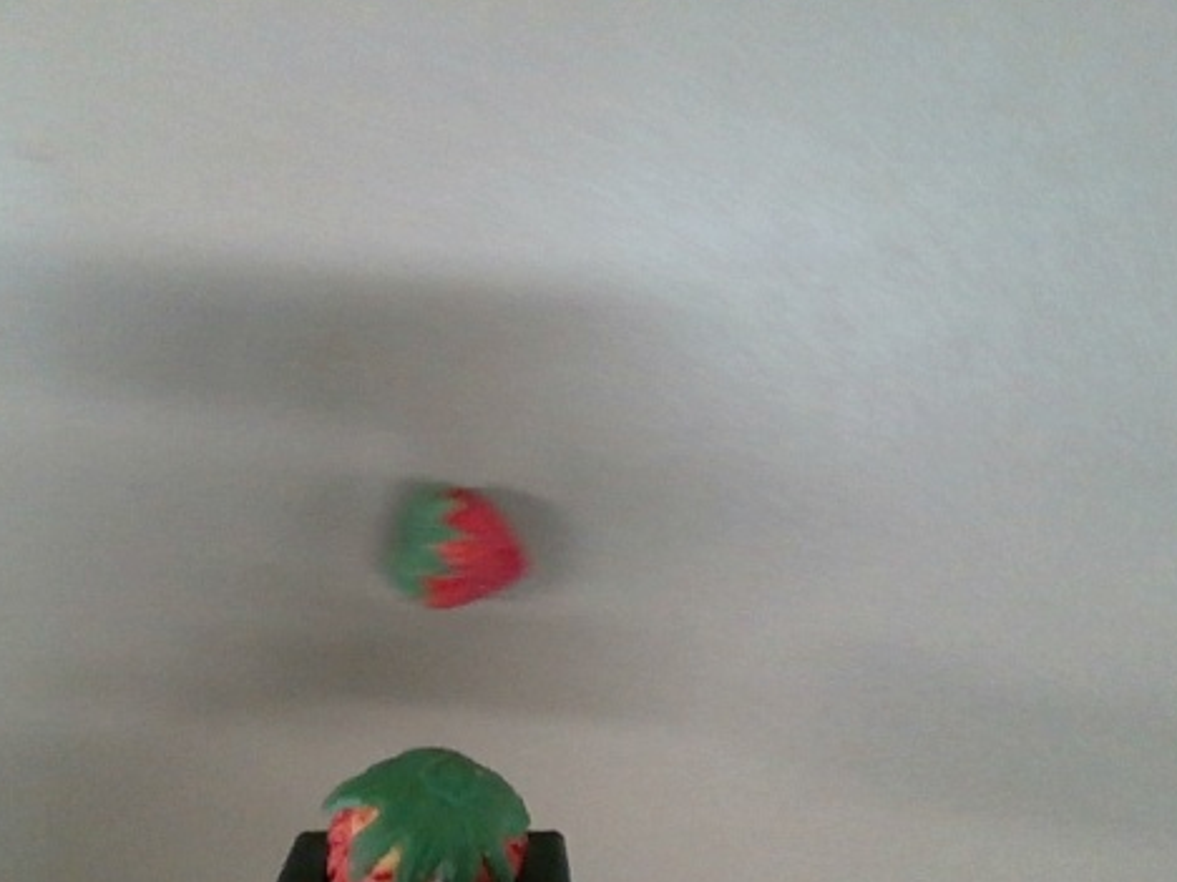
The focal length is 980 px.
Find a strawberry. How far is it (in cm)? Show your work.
Pixel: (428, 827)
Edges: (328, 866), (519, 866)
Span in the image = 519 - 328 = 191 px
Physical span ≈ 2.7 cm
Depth = focal length * physical span / span in the image = 980 * 2.7 / 191 = 13.9 cm
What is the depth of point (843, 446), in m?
0.25
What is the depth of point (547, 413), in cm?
25.2
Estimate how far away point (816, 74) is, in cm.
22.6
